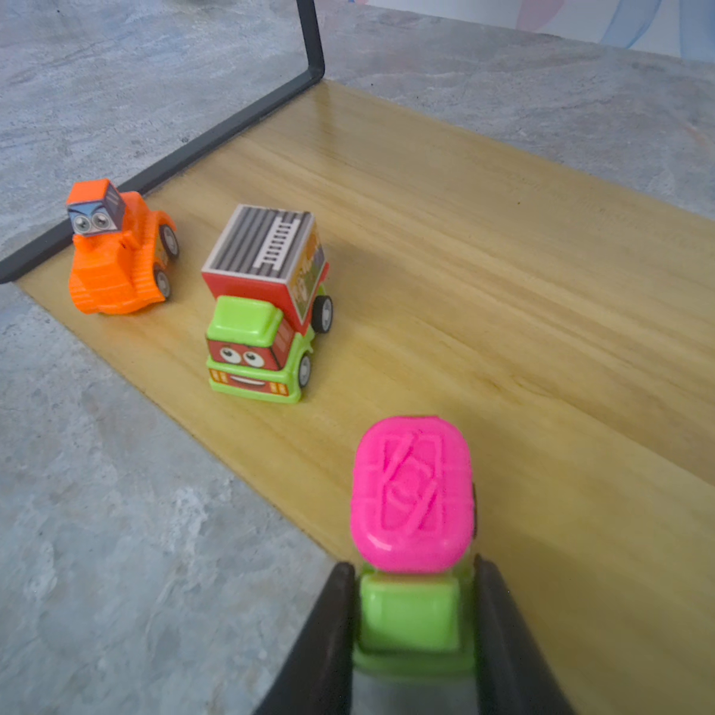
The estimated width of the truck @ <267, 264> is 4 cm.
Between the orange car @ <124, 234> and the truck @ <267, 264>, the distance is 7 cm.
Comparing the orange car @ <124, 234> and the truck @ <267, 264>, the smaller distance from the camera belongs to the truck.
